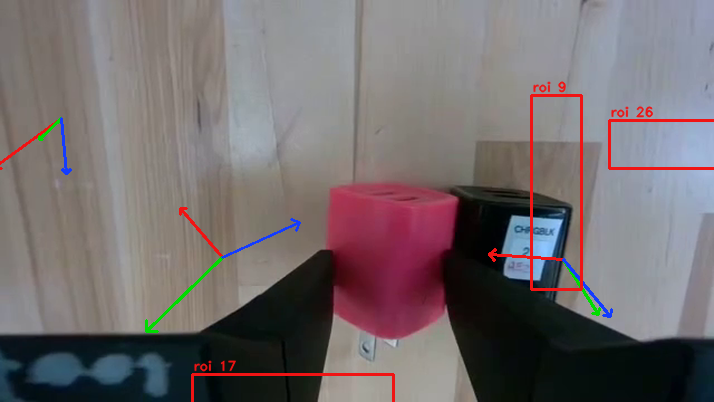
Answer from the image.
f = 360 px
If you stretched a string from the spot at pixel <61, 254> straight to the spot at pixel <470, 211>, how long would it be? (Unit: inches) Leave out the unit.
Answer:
5.5
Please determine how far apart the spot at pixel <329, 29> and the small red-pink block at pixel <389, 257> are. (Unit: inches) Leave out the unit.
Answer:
2.9
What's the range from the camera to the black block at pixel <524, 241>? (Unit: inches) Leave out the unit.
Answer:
3.7
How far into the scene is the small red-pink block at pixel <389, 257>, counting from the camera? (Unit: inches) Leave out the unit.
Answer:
3.7
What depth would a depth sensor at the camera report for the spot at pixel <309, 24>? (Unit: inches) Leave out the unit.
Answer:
4.4
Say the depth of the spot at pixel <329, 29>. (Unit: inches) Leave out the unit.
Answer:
4.4
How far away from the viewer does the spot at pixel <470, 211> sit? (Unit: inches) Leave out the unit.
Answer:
3.9
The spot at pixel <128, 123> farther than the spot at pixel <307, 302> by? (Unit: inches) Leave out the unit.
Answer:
1.8
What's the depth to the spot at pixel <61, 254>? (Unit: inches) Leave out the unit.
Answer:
5.0
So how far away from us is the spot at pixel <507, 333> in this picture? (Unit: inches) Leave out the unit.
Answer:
2.7
